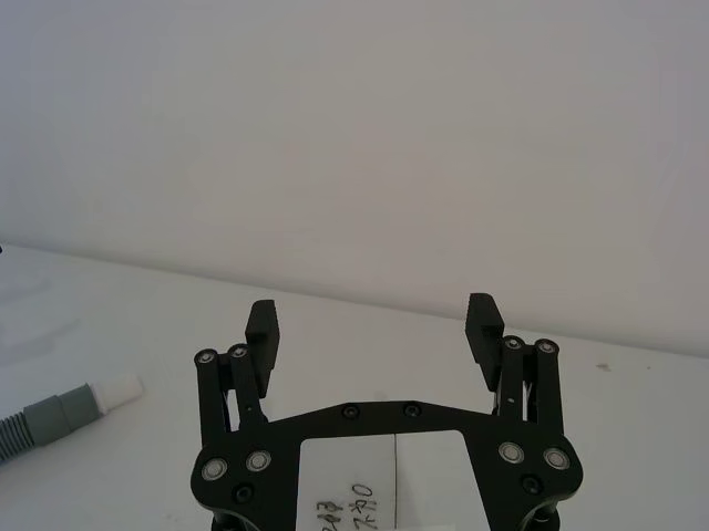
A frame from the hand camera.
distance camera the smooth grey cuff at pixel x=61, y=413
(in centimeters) 25.6 cm
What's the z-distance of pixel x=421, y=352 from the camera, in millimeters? 337 mm
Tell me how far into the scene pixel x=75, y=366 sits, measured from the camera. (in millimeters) 308 mm
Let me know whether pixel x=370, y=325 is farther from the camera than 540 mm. No
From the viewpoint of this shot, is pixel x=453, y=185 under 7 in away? No
